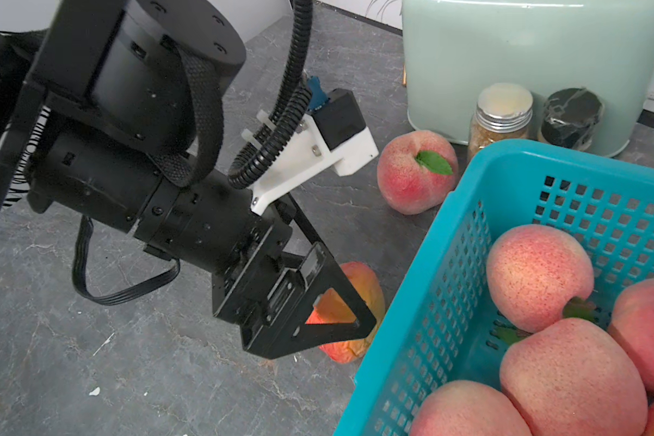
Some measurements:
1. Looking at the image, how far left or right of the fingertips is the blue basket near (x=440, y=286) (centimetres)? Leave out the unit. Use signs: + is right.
5.4
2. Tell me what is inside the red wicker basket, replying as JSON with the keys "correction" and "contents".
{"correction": "The basket is teal plastic, not red wicker.", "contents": "peaches"}
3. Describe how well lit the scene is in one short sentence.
The scene is brightly and fairly evenly lit.
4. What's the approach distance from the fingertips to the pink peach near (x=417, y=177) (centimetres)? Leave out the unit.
25.0
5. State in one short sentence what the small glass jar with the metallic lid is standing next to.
The jar is standing next to a dark-topped container, in front of a pale green object.
